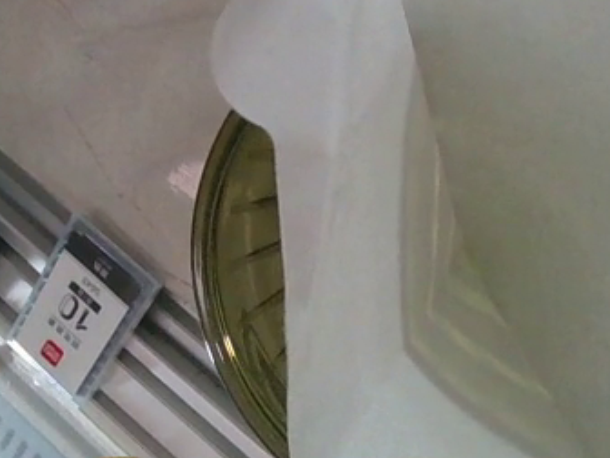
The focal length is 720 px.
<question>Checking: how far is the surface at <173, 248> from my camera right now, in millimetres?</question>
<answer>around 336 millimetres</answer>
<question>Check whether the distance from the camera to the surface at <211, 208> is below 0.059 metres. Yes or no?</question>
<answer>no</answer>
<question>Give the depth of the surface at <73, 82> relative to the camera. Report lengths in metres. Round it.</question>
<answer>around 0.34 metres</answer>
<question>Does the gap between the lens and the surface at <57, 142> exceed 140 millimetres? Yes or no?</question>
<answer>yes</answer>
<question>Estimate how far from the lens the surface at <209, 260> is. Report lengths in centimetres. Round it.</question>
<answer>around 14 centimetres</answer>
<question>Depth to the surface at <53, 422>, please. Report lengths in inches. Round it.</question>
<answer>around 15 inches</answer>
